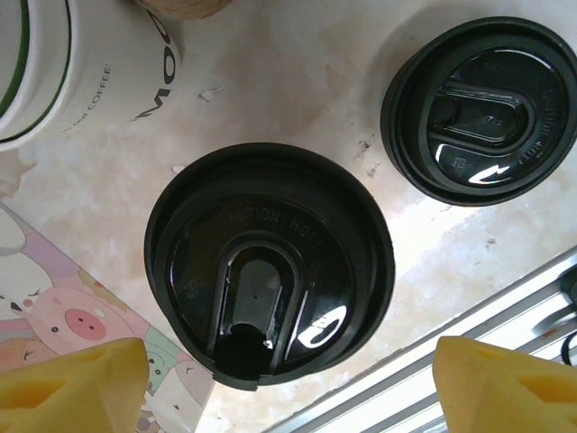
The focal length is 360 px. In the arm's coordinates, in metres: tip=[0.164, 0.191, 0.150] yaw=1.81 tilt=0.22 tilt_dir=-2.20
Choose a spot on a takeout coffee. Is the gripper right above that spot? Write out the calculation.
Takeout coffee: pixel (269, 311)
Spot straight below the gripper: (299, 314)
Gap right in the picture ≈ -0.009 m
Gap up in the picture ≈ 0.000 m
Picture right, in the arm's axes = (cos(yaw), sin(yaw)) = (cos(1.81), sin(1.81)) = (-0.237, 0.972)
Picture up, in the arm's axes = (-sin(yaw), cos(yaw)) = (-0.972, -0.237)
Move = gap right · picture right + gap up · picture up = -0.009 · (-0.237, 0.972) + 0.000 · (-0.972, -0.237) = (0.002, -0.009) m
New position = tip + move = (0.164, 0.191) + (0.002, -0.009) = (0.166, 0.182) m
Length of the move = √(0.002² + (-0.009)²) = 0.009 m
Lined up (within 0.02 m)? 0.009 < 0.02, so yes
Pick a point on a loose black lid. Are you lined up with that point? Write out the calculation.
Loose black lid: pixel (478, 113)
Spot straight below the gripper: (299, 314)
Gap right in the picture ≈ 0.073 m
Gap up in the picture ≈ 0.063 m
Picture right, in the arm's axes = (cos(yaw), sin(yaw)) = (cos(1.81), sin(1.81)) = (-0.237, 0.972)
Picture up, in the arm's axes = (-sin(yaw), cos(yaw)) = (-0.972, -0.237)
Move = gap right · picture right + gap up · picture up = 0.073 · (-0.237, 0.972) + 0.063 · (-0.972, -0.237) = (-0.079, 0.056) m
New position = tip + move = (0.164, 0.191) + (-0.079, 0.056) = (0.085, 0.247) m
Length of the move = √((-0.079)² + 0.056²) = 0.097 m
Lined up (within 0.02 m)? 0.097 ≥ 0.02, so no
